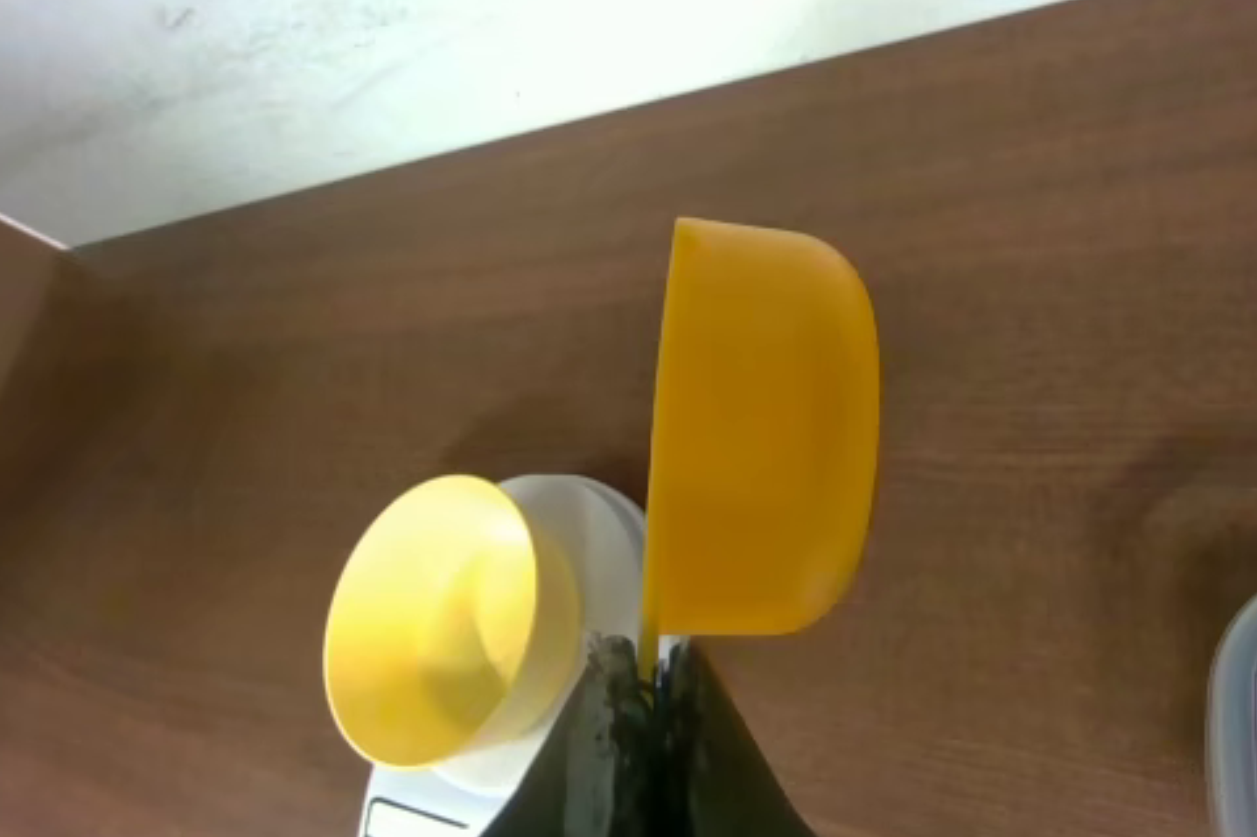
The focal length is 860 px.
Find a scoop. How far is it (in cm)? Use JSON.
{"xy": [764, 415], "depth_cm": 9.4}
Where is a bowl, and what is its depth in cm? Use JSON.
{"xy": [455, 604], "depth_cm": 40.5}
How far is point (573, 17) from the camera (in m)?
0.500
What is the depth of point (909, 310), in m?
0.396
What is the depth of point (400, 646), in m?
0.396
